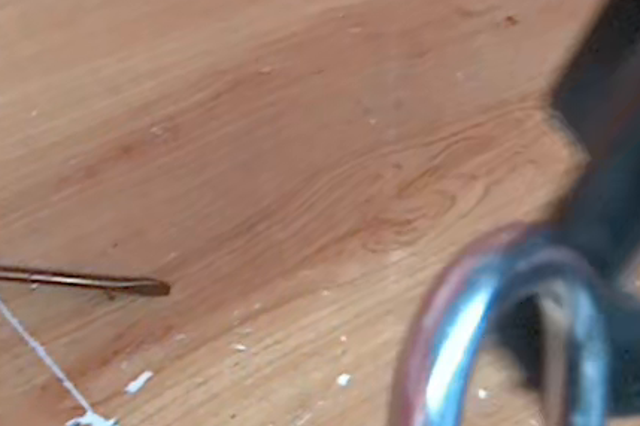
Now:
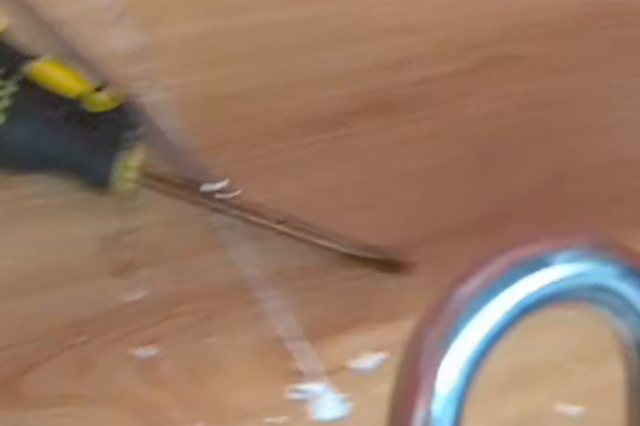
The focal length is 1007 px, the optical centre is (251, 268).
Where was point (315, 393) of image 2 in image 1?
[89, 424]
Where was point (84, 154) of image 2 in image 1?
out of view
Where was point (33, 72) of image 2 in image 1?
out of view
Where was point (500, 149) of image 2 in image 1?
[250, 159]
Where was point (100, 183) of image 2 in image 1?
out of view
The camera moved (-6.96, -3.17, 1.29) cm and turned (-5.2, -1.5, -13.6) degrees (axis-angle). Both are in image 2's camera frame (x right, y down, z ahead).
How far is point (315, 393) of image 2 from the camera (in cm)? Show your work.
Same point in image 1: (89, 424)
Lens distortion: small, but non-square pixels can throw off triangulation
Depth ~ 31.4 cm
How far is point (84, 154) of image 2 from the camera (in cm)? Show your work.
Same point in image 1: out of view, so can't triangulate
Depth ~ 32.1 cm
